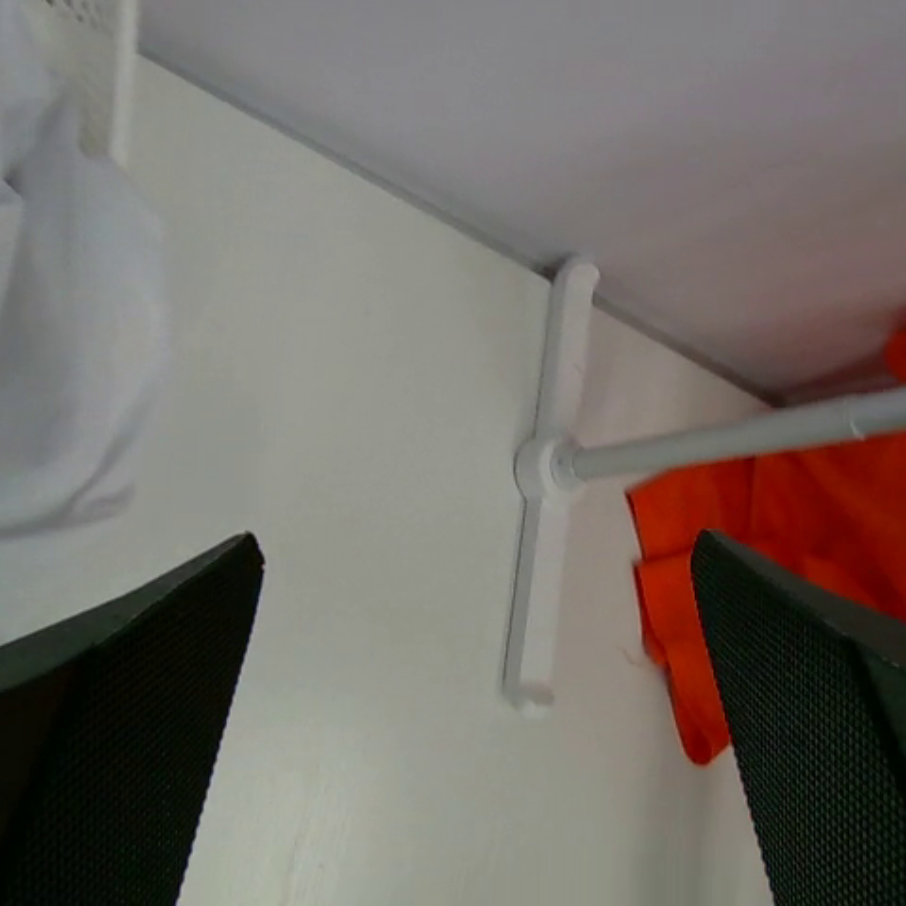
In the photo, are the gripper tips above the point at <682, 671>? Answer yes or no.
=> Yes.
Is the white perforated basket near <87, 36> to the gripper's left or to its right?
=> Easy: left.
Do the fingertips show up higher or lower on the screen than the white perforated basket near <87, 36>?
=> The fingertips are lower in the photo.
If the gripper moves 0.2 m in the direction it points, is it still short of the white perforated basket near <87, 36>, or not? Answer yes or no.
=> Yes.
